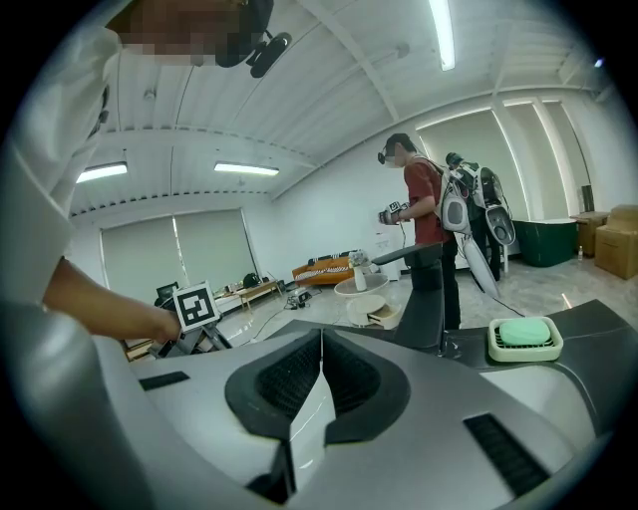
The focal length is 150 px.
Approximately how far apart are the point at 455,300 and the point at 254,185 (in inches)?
174.72

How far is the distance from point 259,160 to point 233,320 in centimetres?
326.6

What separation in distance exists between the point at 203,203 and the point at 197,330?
4181 millimetres

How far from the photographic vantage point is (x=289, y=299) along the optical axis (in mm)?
2836

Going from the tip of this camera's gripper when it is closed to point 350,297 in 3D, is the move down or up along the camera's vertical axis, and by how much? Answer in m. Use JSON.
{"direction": "down", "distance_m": 0.350}

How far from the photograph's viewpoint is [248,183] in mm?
3384

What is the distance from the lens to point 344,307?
7.079 feet

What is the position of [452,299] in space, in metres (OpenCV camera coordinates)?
(0.807, 0.271, 0.752)

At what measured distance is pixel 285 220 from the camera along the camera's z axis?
4359 millimetres

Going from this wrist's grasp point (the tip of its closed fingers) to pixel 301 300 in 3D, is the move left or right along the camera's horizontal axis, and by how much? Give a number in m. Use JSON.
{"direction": "left", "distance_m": 0.390}

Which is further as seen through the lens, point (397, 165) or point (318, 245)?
point (318, 245)

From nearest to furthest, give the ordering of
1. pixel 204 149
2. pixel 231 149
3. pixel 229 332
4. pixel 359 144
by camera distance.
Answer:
pixel 204 149
pixel 231 149
pixel 229 332
pixel 359 144

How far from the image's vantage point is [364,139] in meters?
2.38

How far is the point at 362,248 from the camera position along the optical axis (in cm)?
314.9

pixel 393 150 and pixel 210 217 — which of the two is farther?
pixel 210 217

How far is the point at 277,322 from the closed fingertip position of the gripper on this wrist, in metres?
2.45

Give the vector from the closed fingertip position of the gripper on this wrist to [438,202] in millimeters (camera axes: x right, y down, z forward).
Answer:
(665, -358, 604)

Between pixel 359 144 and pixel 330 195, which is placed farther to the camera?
pixel 330 195

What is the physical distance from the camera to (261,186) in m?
3.82

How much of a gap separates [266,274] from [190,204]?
106.29 inches

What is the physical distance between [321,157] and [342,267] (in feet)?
8.07

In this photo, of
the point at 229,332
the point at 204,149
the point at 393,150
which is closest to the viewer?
the point at 393,150

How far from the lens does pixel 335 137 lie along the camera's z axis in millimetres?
2485

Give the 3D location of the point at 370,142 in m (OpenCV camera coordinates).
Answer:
(0.933, -2.221, 2.478)

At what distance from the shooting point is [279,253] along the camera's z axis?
4.58 metres

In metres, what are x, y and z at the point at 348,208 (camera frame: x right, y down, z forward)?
(0.551, -1.015, 3.124)

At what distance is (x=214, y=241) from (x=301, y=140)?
3.09 metres
